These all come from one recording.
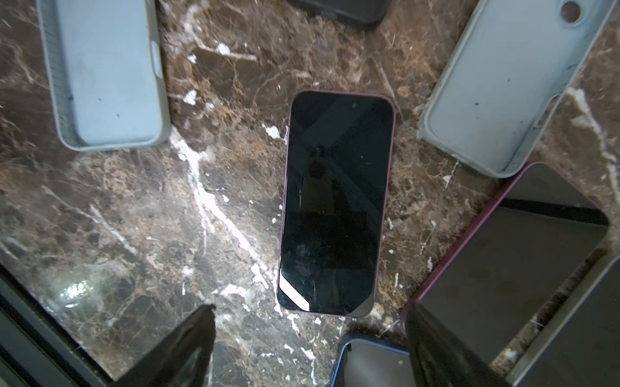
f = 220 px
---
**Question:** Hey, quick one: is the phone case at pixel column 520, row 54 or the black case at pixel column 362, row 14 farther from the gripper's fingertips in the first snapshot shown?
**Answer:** the phone case

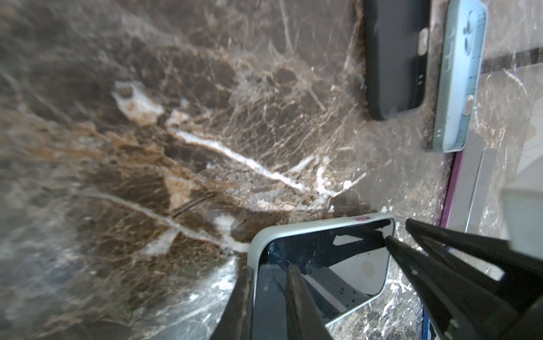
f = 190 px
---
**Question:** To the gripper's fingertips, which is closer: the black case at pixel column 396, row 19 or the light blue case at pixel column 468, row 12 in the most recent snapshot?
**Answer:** the black case

